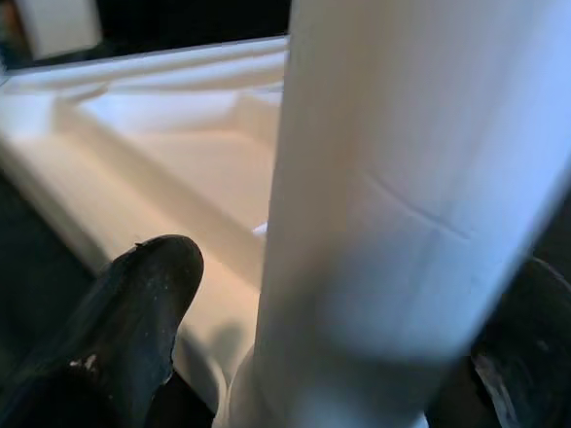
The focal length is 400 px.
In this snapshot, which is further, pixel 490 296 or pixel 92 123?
pixel 92 123

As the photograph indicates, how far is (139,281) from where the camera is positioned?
0.070 metres

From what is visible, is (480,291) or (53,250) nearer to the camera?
(480,291)

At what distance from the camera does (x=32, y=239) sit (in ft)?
0.662

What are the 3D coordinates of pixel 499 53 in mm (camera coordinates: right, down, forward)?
(19, -14, 35)

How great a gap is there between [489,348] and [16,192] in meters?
0.259

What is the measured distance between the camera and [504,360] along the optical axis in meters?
0.071

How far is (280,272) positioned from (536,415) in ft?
0.159

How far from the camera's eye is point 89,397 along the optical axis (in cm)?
5.7

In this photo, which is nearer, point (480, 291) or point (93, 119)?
point (480, 291)

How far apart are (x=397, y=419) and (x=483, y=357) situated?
0.069ft

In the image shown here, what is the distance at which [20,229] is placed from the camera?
20.7cm

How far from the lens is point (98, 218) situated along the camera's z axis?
0.611ft

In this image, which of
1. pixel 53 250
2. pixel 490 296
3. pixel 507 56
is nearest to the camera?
pixel 507 56

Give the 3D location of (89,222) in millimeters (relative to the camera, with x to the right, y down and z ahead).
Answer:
(-92, 4, 184)

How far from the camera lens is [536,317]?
0.216ft

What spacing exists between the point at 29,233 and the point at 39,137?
0.224 feet

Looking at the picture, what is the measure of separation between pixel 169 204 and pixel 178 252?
0.117 m

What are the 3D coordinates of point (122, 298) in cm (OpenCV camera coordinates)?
(-2.7, 1.4, 6.5)

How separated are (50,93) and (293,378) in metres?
0.294

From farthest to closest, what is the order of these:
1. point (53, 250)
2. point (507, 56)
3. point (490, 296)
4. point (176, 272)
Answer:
point (53, 250)
point (176, 272)
point (490, 296)
point (507, 56)

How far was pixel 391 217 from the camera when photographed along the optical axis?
0.048 metres

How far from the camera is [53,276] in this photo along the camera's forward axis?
0.595ft
